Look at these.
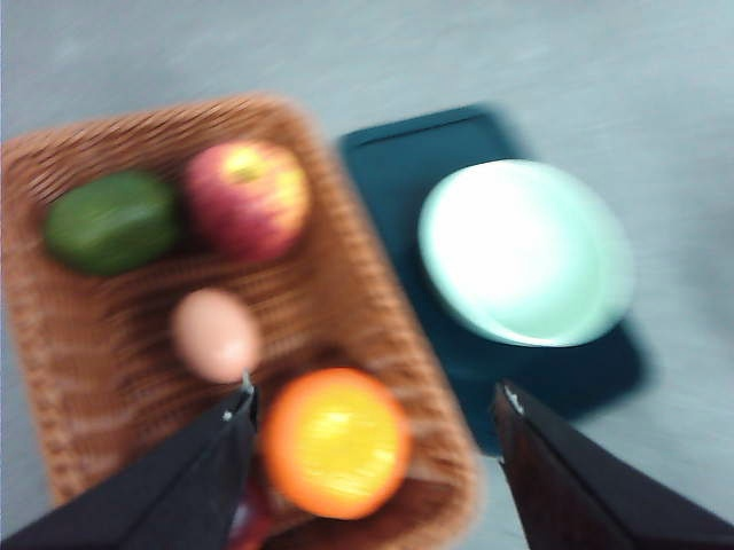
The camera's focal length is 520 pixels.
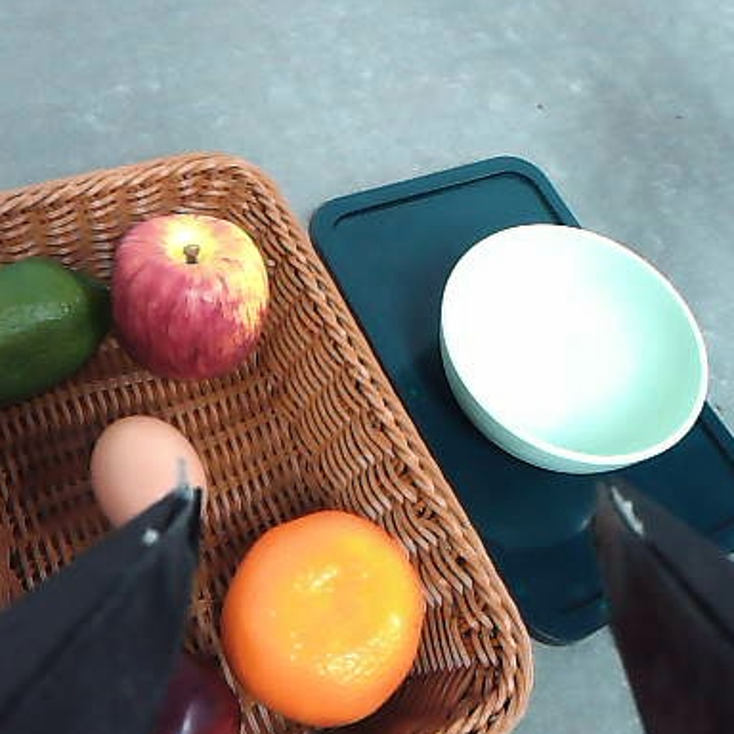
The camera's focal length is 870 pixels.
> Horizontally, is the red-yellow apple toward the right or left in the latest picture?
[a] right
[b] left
[b]
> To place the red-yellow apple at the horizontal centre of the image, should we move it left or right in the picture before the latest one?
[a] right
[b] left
[a]
